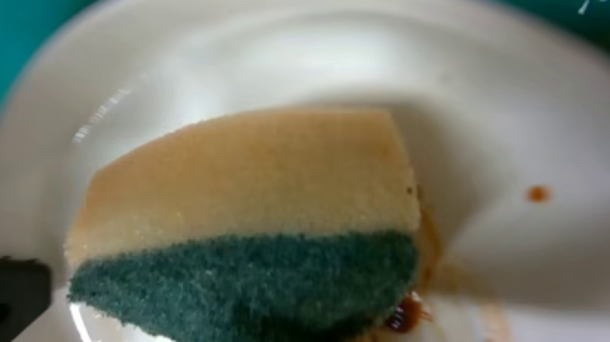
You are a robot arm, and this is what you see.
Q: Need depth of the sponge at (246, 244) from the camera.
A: roughly 6.7 centimeters
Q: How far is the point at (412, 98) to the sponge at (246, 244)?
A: roughly 4.6 centimeters
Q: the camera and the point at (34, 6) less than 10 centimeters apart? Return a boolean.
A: false
